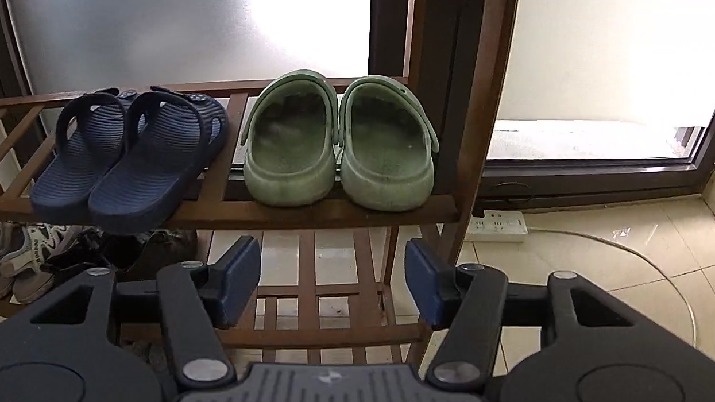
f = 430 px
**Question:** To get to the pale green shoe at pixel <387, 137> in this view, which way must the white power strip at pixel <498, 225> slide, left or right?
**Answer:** left

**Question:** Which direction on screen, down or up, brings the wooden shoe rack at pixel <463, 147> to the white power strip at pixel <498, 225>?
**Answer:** down

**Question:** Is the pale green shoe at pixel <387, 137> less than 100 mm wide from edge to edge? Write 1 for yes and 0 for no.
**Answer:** 1

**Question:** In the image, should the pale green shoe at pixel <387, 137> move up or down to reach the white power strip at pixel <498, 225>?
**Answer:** down

